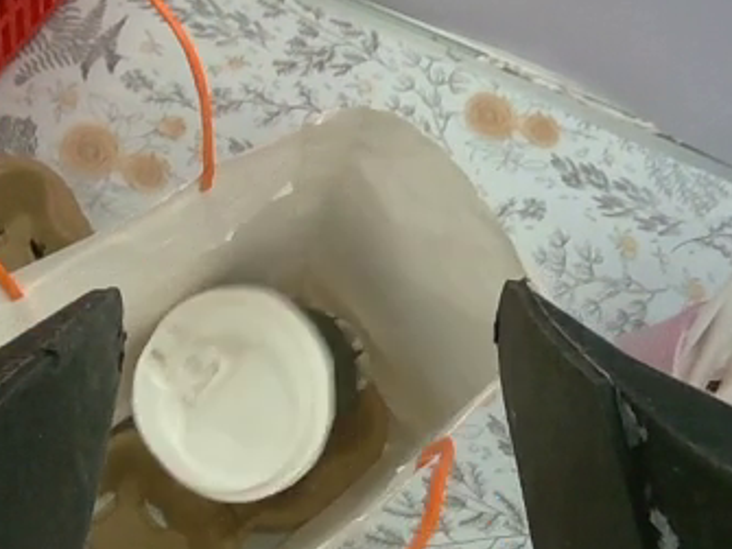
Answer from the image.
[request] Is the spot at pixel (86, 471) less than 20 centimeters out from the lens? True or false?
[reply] true
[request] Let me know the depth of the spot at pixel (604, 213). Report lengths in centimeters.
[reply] 63.9 centimeters
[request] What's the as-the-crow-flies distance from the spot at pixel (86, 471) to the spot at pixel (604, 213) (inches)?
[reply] 22.1 inches
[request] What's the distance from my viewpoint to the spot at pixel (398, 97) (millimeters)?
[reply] 631 millimeters
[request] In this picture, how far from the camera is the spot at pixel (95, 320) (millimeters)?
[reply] 129 millimeters
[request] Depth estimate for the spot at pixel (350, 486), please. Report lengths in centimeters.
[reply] 48.0 centimeters
